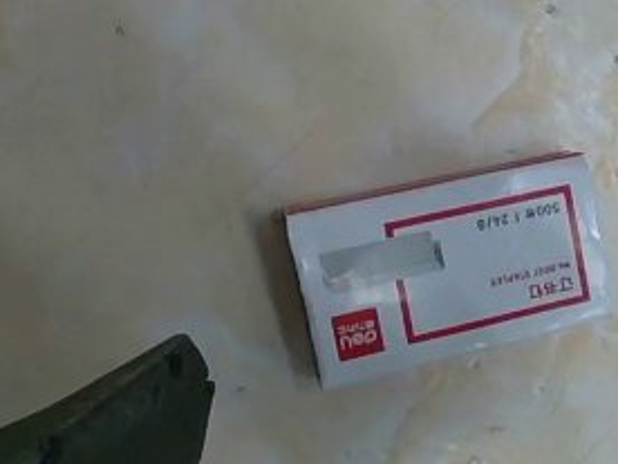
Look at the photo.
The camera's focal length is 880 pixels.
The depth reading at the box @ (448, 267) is seven inches.
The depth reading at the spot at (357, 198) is eight inches.
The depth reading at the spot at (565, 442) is eight inches.
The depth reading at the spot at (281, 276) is eight inches.
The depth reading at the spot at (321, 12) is eight inches.
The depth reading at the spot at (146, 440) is five inches.
